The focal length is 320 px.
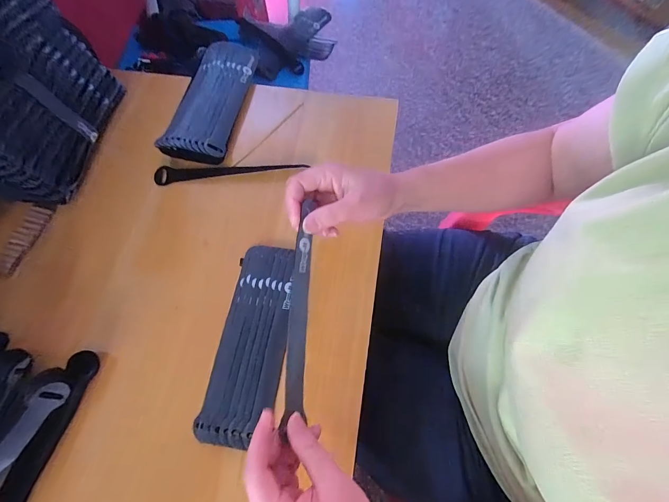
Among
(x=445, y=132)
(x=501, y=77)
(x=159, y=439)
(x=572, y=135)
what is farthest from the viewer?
(x=501, y=77)

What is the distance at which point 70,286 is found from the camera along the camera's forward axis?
398 millimetres

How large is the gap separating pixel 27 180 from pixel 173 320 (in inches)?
9.32

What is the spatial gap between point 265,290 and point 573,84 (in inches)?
77.43

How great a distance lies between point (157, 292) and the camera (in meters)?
0.430

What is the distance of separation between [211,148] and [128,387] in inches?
12.59

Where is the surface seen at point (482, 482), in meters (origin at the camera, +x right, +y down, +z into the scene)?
(0.163, 0.255, 0.347)

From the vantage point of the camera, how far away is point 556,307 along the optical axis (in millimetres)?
228

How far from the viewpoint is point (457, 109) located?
1254 millimetres

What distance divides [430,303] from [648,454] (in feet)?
0.956

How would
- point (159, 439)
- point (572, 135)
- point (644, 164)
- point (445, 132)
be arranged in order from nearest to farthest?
point (644, 164) < point (572, 135) < point (159, 439) < point (445, 132)

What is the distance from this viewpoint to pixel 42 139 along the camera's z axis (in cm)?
38.4

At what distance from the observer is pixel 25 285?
1.260ft

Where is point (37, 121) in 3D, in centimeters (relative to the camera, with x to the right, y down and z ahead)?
(-35.9, -15.6, 38.1)

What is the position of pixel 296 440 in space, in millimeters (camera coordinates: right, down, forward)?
(-28, 141, 235)

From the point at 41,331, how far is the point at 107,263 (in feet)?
0.332

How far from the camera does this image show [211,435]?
295 millimetres

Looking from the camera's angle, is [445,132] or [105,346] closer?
[105,346]

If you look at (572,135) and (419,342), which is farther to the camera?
(419,342)

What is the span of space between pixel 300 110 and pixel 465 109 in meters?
1.038

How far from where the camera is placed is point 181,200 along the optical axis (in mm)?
417

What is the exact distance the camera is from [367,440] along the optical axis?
1.265ft
